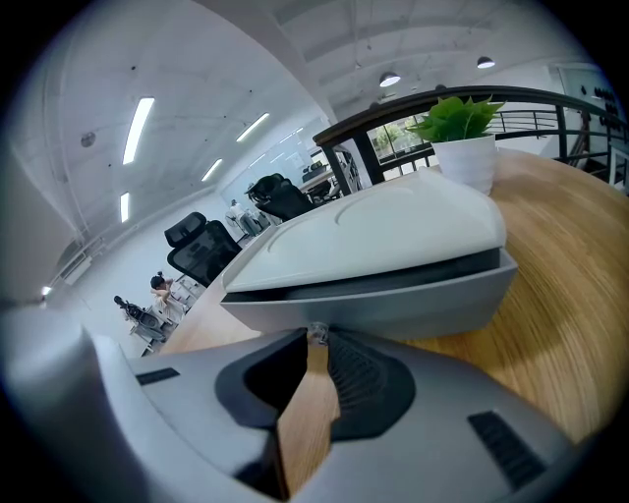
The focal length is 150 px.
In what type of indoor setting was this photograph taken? An office
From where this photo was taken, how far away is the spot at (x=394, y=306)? ~8.7 cm
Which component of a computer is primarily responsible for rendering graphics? The graphics processing unit (GPU)
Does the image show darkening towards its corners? Yes, the corners of the image are dark, as is typical of a fisheye lens.
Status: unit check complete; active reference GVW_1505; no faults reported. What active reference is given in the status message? GVW_1505
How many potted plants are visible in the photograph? There is one potted plant visible.
